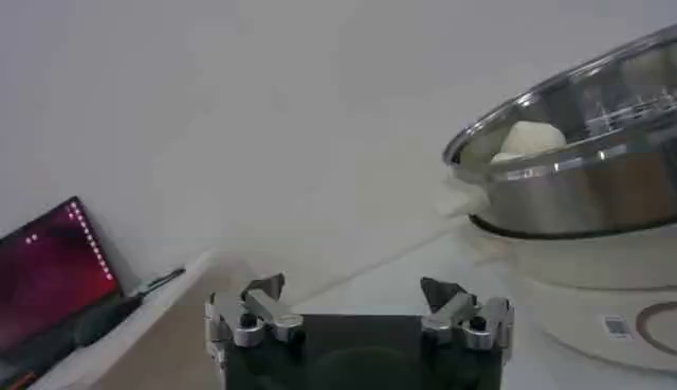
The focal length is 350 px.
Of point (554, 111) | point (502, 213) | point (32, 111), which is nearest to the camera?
point (502, 213)

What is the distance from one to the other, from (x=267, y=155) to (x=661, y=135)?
2.087 feet

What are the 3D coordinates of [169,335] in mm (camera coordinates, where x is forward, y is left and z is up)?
(876, 421, -352)

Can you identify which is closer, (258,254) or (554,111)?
(554,111)

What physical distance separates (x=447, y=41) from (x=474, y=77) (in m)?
0.083

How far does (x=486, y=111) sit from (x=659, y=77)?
0.286 meters

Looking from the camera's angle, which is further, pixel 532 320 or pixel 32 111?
pixel 32 111

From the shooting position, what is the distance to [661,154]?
8.40 inches

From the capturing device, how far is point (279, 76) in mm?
701

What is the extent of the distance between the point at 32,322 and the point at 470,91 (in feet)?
3.715

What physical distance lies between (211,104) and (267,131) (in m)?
0.133

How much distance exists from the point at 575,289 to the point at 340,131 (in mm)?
503

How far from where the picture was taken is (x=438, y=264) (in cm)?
63.8

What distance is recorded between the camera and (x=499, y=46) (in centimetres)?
62.8

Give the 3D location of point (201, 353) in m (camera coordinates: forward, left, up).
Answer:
(0.879, 0.342, -0.399)

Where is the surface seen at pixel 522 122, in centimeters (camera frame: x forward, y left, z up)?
(42.8, -22.9, 9.0)

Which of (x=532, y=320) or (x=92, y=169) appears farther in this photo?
(x=92, y=169)

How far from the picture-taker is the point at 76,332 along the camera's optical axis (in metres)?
0.556

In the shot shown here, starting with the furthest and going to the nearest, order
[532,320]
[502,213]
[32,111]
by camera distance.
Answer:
[32,111] → [532,320] → [502,213]

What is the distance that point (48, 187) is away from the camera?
831 millimetres

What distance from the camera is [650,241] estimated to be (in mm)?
239

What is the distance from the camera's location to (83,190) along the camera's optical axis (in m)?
0.821

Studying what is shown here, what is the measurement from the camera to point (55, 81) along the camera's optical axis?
30.22 inches
